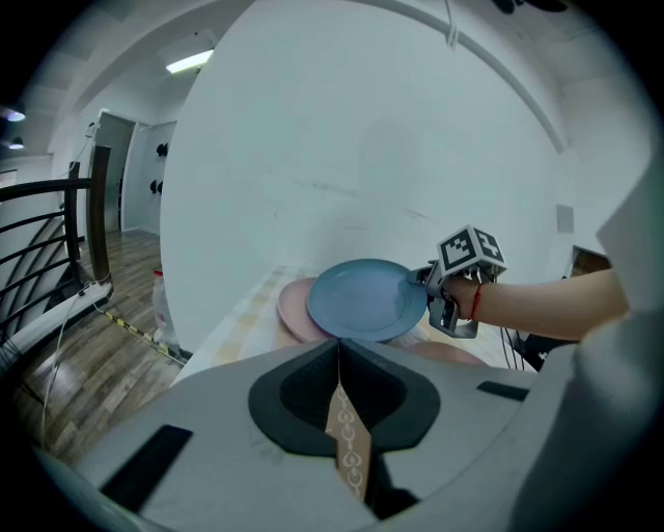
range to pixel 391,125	15.7 inches
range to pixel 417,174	17.8 inches
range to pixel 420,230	20.2 inches
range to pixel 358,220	19.5 inches
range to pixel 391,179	18.0 inches
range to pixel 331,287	14.4 inches
